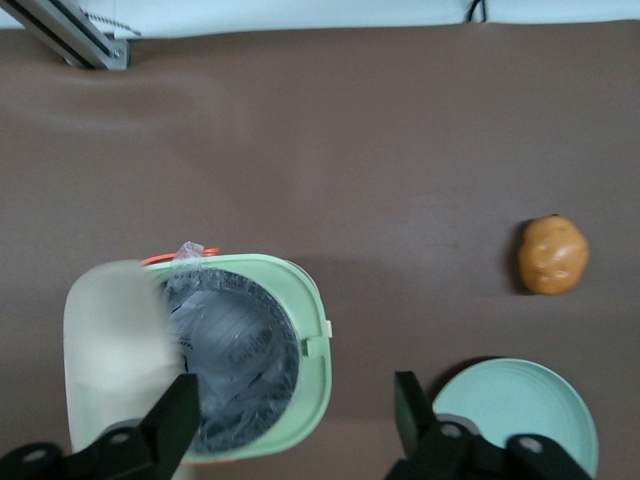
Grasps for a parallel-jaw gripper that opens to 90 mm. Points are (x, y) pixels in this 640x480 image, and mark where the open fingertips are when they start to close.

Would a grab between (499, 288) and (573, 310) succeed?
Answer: No

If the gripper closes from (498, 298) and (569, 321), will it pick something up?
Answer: No

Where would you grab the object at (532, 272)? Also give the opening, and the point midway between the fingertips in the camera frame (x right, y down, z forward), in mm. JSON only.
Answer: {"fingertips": [[510, 251], [583, 276]], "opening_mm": 89, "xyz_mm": [259, 27, 446]}

